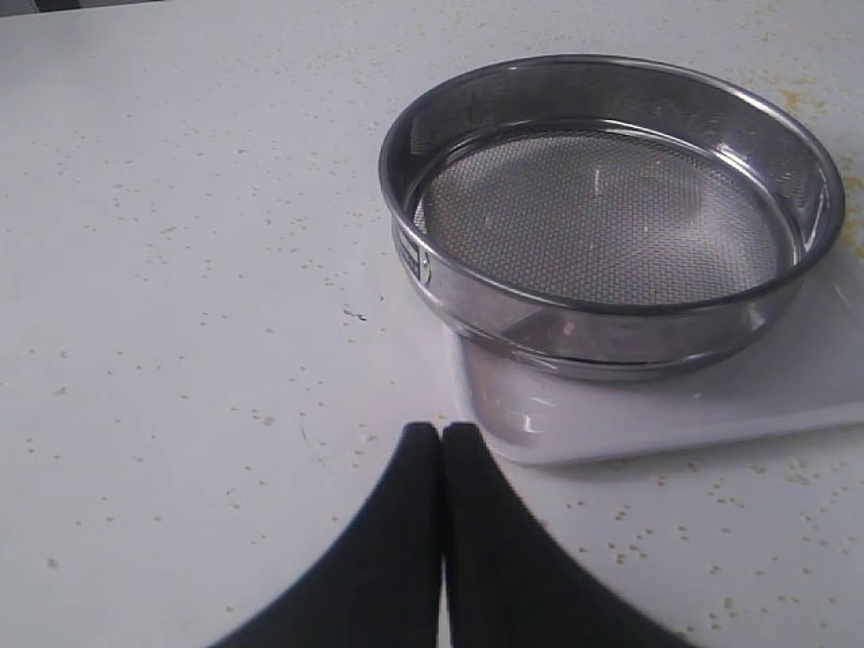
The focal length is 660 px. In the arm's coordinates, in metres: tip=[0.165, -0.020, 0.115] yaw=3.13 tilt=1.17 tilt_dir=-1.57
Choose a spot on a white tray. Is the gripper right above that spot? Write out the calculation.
White tray: at (797, 381)
Going straight down, the gripper lands: below the image
Error right in the image ≈ 0.150 m
Error up in the image ≈ 0.116 m
Image right, in the arm's axes = (cos(yaw), sin(yaw)) = (cos(3.13), sin(3.13)) = (-1.000, 0.012)
Image up, in the arm's axes = (-sin(yaw), cos(yaw)) = (-0.012, -1.000)
Move = error right × image right + error up × image up = 0.150 × (-1.000, 0.012) + 0.116 × (-0.012, -1.000) = (-0.151, -0.114) m
Goal = tip + move = (0.165, -0.020) + (-0.151, -0.114) = (0.014, -0.134) m
Length of the move = √((-0.151)² + (-0.114)²) = 0.189 m
Lined up (within 0.02 m)? 0.189 ≥ 0.02, so no
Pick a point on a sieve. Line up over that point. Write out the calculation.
Sieve: at (610, 219)
Going straight down, the gripper lands: below the image
Error right in the image ≈ 0.090 m
Error up in the image ≈ 0.215 m
Image right, in the arm's axes = (cos(yaw), sin(yaw)) = (cos(3.13), sin(3.13)) = (-1.000, 0.012)
Image up, in the arm's axes = (-sin(yaw), cos(yaw)) = (-0.012, -1.000)
Move = error right × image right + error up × image up = 0.090 × (-1.000, 0.012) + 0.215 × (-0.012, -1.000) = (-0.093, -0.214) m
Goal = tip + move = (0.165, -0.020) + (-0.093, -0.214) = (0.072, -0.234) m
Length of the move = √((-0.093)² + (-0.214)²) = 0.233 m
Lined up already (within 0.02 m)? 0.233 ≥ 0.02, so no
